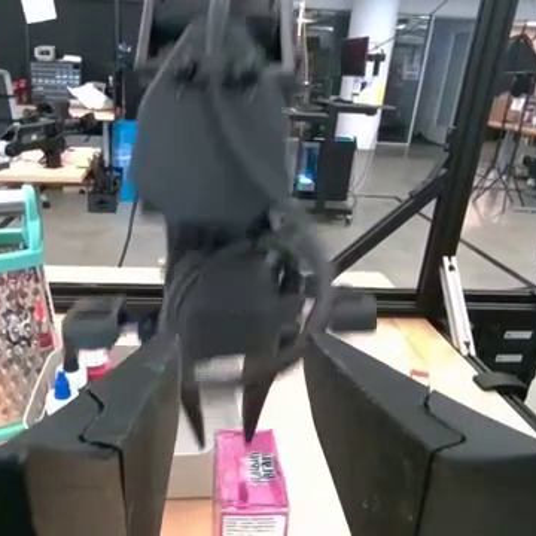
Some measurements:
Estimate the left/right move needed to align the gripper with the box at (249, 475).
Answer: right 2.0 cm
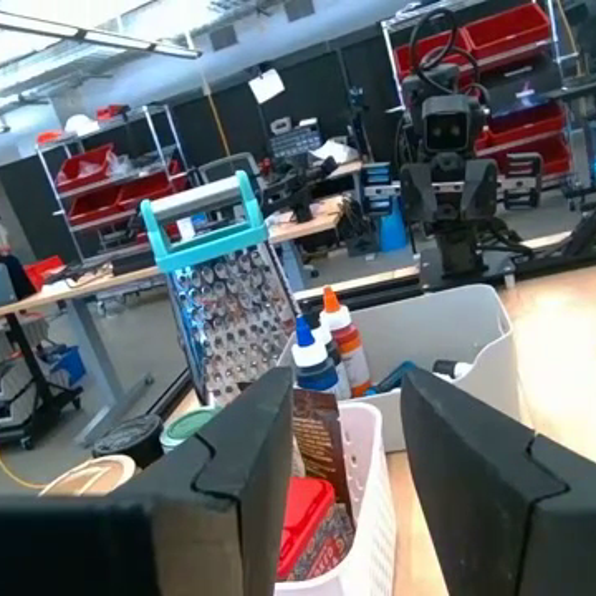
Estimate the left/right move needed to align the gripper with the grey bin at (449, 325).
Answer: right 13.4 cm
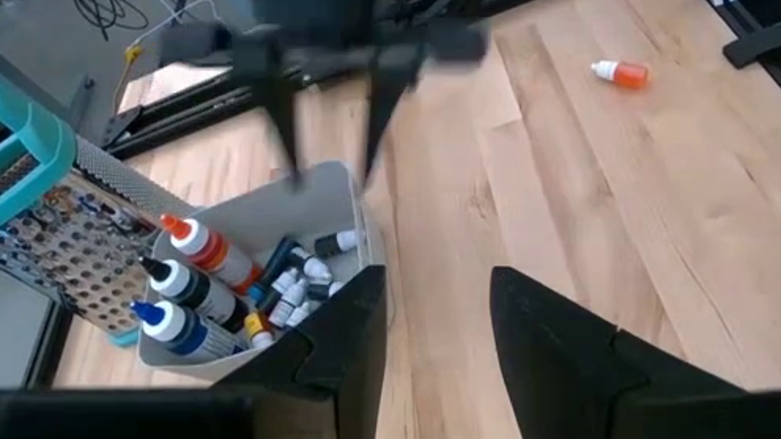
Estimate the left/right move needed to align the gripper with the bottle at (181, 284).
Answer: left 17.9 cm
